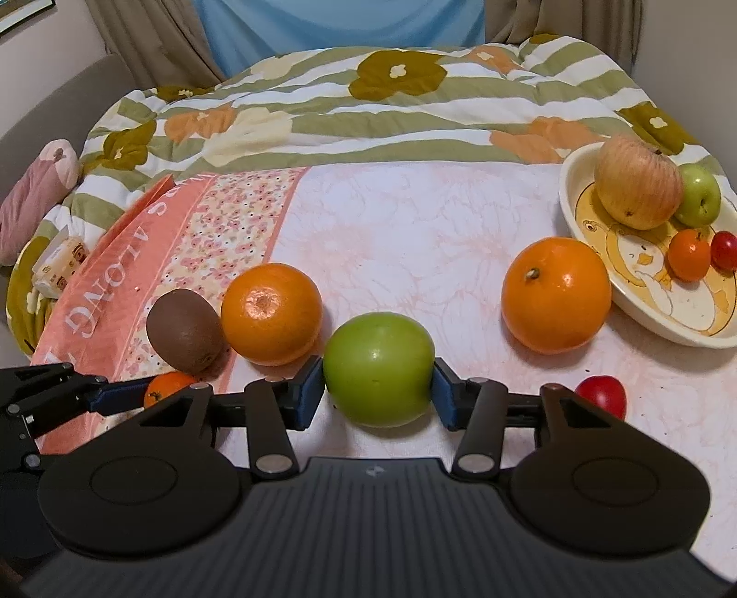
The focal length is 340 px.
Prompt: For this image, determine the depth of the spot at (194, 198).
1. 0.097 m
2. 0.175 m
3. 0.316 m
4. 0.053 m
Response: 3

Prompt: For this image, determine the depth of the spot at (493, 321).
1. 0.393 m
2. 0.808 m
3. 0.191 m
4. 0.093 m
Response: 3

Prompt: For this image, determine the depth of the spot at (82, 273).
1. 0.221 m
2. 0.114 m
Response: 1

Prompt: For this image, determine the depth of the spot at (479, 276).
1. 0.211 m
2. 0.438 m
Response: 1

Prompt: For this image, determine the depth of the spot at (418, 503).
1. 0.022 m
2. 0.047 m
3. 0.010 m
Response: 2

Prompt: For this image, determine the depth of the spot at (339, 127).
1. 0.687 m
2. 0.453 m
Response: 1

